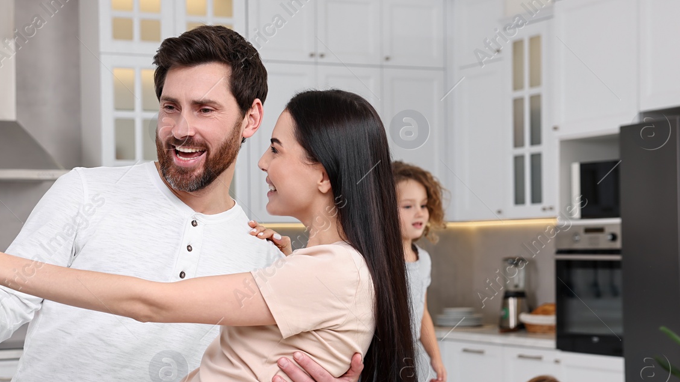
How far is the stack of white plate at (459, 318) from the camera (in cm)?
519.5
